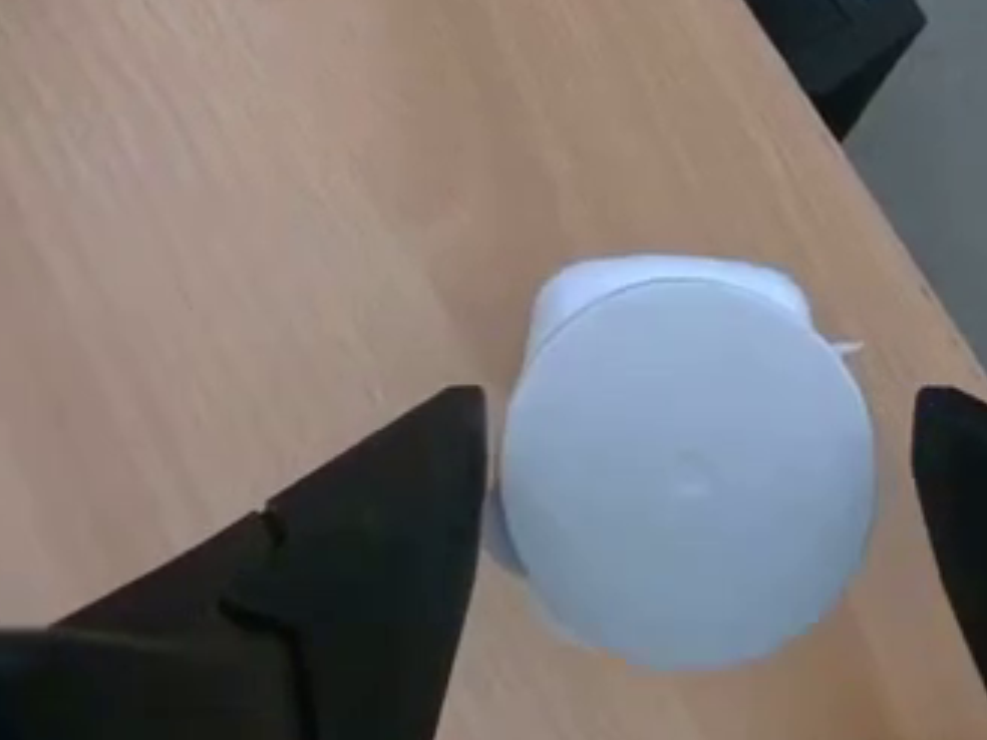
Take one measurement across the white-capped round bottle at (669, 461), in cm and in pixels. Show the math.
True span ≈ 3.7 cm
Opposite edges: (504, 461), (874, 461)
Apparent span = 874 − 504 = 370 px
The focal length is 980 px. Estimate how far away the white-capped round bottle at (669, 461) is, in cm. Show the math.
Depth = focal length × true span / apparent span = 980 × 3.7 / 370 = 9.8 cm
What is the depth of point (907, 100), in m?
1.070
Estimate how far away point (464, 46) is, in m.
0.198
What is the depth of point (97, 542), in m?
0.185
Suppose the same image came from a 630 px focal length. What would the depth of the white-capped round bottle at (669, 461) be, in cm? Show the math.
Depth = focal length × true span / apparent span = 630 × 3.7 / 370 = 6.3 cm
